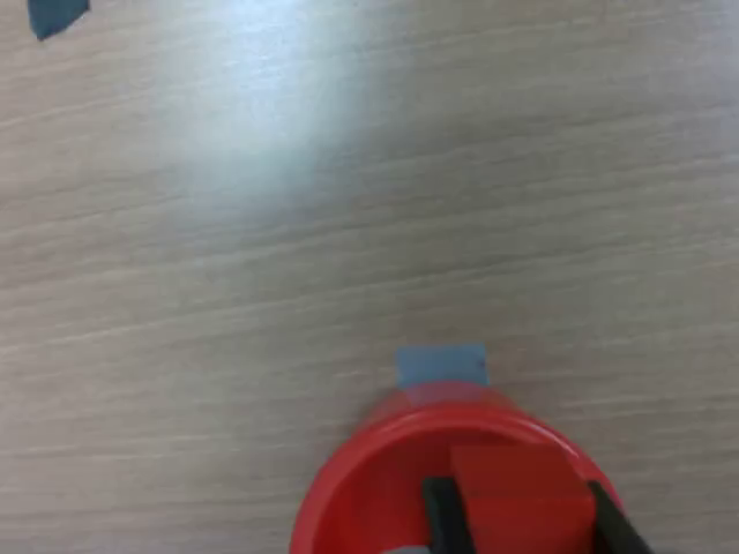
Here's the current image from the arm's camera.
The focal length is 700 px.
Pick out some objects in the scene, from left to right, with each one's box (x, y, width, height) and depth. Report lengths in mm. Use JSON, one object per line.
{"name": "red cup", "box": [290, 381, 330, 173], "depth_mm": 259}
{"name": "blue tape piece", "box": [396, 344, 94, 45], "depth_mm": 268}

